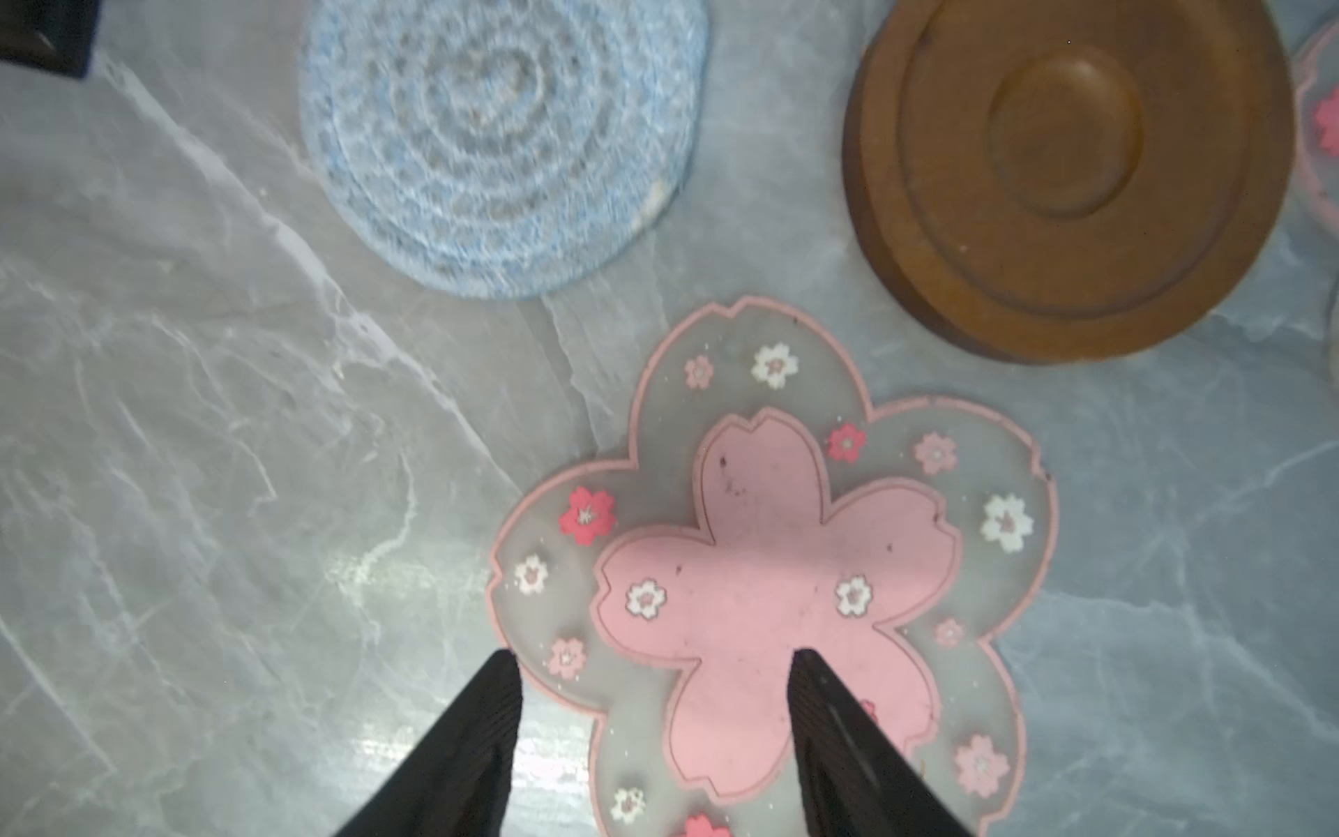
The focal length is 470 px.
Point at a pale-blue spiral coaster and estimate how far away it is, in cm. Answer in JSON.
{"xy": [499, 138], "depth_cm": 12.4}
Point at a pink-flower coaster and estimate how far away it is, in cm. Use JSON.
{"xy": [775, 579], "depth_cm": 13.2}
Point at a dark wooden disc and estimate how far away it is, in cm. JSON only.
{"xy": [1072, 166], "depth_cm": 12.3}
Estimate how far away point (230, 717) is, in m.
0.13
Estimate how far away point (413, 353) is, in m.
0.13
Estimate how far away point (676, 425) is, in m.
0.13
